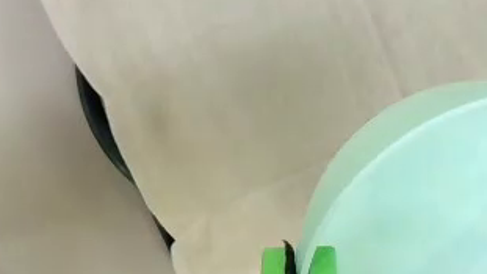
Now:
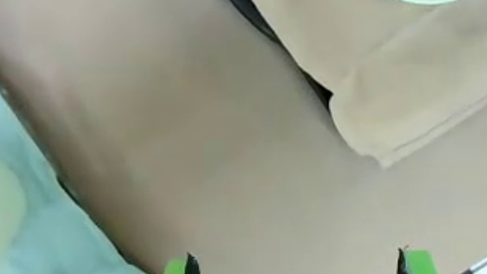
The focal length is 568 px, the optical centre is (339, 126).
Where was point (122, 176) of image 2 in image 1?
out of view
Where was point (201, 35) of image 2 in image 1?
[69, 154]
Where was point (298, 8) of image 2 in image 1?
[159, 152]
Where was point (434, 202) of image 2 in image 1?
out of view
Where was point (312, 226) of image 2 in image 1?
out of view
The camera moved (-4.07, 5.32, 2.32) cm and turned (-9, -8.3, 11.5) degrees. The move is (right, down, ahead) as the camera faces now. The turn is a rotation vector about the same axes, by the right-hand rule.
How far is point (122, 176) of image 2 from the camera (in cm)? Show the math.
Match in image 1: out of view, so can't triangulate
Depth by eye: about 39.5 cm
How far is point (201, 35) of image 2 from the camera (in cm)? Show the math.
Match in image 1: (69, 154)
Lens distortion: too large to triangulate
Depth by eye: about 37.2 cm
